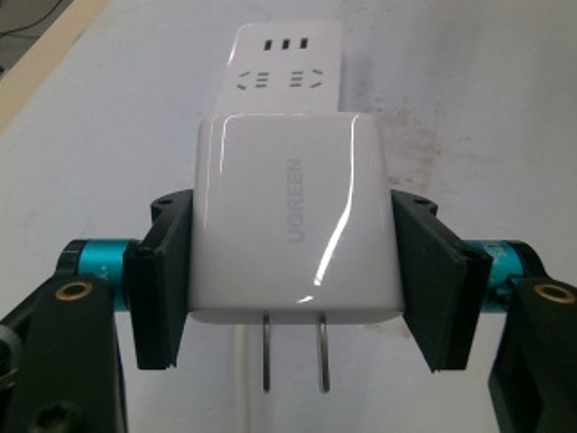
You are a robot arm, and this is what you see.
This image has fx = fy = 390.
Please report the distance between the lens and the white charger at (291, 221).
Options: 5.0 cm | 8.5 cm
8.5 cm
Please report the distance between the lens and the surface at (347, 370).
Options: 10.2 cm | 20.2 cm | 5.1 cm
20.2 cm
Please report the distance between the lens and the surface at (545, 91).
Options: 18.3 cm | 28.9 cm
28.9 cm
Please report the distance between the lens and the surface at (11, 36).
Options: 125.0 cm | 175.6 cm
175.6 cm
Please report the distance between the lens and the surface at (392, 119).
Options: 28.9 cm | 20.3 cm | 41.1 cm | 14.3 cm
28.9 cm
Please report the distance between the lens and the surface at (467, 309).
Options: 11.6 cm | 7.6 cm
7.6 cm
